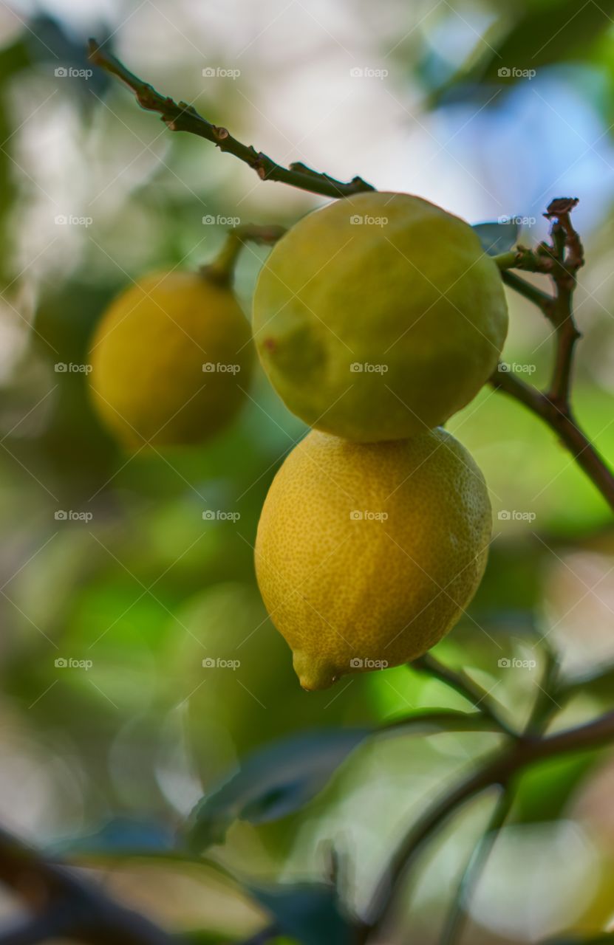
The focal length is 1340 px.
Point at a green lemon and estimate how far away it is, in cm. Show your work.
Location: (380, 317)
Opposite edges: (264, 366), (496, 267)
Size in pixels = sqrt((496 - 264)^2 + (366 - 267)^2) = 252 px
True size ≈ 6.1 cm
Distance = focal length * true size / size in pixels = 1340 * 6.1 / 252 = 32.4 cm
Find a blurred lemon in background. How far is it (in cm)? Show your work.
Location: (171, 359)
Opposite edges: (131, 448), (207, 276)
Size in pixels = sqrt((207 - 131)^2 + (448 - 276)^2) = 188 px
True size ≈ 6.9 cm
Distance = focal length * true size / size in pixels = 1340 * 6.9 / 188 = 49.2 cm
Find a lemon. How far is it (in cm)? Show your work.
Location: (371, 550)
Opposite edges: (293, 661), (451, 435)
Size in pixels = sqrt((451 - 293)^2 + (661 - 435)^2) = 276 px
True size ≈ 7.4 cm
Distance = focal length * true size / size in pixels = 1340 * 7.4 / 276 = 35.9 cm
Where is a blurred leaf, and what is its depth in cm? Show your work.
Location: (302, 771)
Opposite edges: (191, 825), (481, 715)
Size in pixels = sqrt((481 - 191)^2 + (825 - 715)^2) = 310 px
True size ≈ 9.8 cm
Distance = focal length * true size / size in pixels = 1340 * 9.8 / 310 = 42.4 cm
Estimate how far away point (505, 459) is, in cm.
62.4
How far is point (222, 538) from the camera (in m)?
0.55
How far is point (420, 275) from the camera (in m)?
0.32
